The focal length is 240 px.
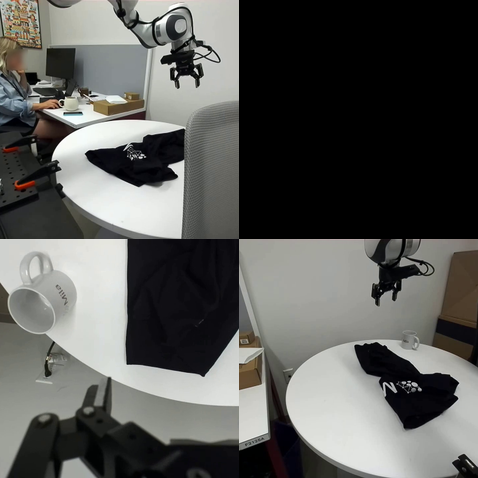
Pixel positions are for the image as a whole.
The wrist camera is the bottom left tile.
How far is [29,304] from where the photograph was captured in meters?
0.440

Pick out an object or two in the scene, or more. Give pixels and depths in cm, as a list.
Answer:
- t-shirt (170, 305): 42.6 cm

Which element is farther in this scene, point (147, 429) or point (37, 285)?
point (147, 429)

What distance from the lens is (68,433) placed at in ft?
0.366

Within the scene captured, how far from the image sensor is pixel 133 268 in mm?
406

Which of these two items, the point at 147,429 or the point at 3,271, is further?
the point at 147,429

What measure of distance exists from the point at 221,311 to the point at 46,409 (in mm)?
646

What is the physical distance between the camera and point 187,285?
0.399 m

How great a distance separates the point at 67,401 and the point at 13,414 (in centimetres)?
17.3

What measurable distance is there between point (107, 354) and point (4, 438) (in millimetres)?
447

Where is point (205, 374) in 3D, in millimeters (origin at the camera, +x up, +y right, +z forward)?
(-32, 175, 488)

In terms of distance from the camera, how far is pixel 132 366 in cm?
53.2

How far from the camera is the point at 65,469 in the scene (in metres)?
0.652

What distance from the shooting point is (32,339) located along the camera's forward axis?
121.6 cm

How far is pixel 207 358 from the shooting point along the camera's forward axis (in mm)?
462

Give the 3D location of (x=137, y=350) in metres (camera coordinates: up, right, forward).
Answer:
(0.017, 0.038, 0.501)

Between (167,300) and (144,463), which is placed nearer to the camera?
(144,463)

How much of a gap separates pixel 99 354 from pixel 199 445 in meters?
0.449
